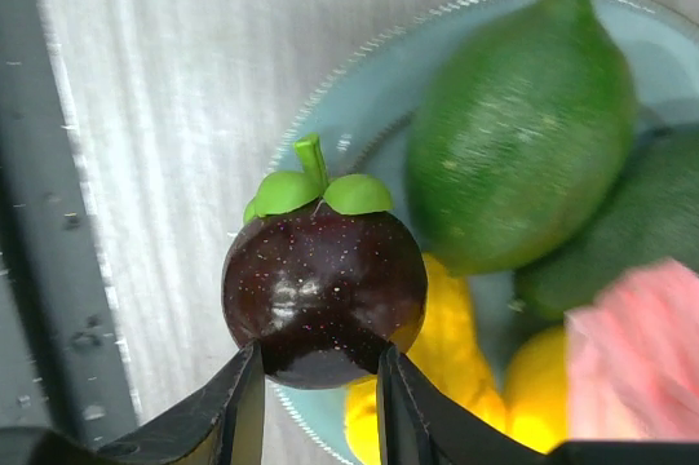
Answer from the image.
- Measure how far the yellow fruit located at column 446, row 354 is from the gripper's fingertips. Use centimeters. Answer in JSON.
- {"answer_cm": 6}
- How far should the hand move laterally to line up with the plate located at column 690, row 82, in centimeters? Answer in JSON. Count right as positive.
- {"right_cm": 13}
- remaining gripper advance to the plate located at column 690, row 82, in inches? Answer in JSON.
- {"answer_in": 4}
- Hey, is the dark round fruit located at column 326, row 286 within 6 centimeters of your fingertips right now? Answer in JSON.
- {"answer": true}
